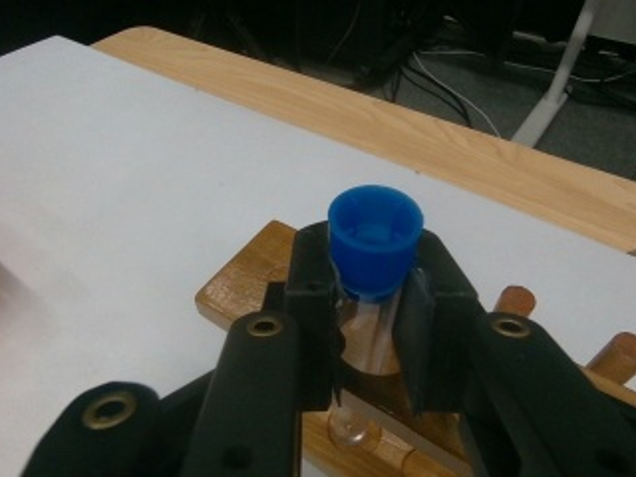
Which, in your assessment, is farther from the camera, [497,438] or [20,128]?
[20,128]

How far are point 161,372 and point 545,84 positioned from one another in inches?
70.23

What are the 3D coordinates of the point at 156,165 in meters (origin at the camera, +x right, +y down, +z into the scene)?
(-0.109, -0.049, 0.290)

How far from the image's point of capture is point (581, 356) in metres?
0.190

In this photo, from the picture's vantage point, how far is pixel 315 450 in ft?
0.509

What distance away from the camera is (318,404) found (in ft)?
0.269

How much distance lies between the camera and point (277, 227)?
0.130m

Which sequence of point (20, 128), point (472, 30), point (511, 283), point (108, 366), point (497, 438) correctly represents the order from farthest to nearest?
point (472, 30) > point (20, 128) > point (511, 283) > point (108, 366) > point (497, 438)

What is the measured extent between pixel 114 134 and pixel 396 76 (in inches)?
59.31

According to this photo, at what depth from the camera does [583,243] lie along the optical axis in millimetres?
236

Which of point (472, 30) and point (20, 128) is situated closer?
point (20, 128)

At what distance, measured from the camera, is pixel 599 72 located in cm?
159.2

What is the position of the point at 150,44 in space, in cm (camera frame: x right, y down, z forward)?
(-18.1, -20.9, 46.4)

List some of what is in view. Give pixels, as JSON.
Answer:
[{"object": "blue-capped tube", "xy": [374, 239]}]

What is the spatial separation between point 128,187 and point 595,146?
145.4cm

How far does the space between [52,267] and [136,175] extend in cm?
7.9

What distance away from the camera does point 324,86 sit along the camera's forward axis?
39.7 cm

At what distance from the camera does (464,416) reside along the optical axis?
0.236 feet
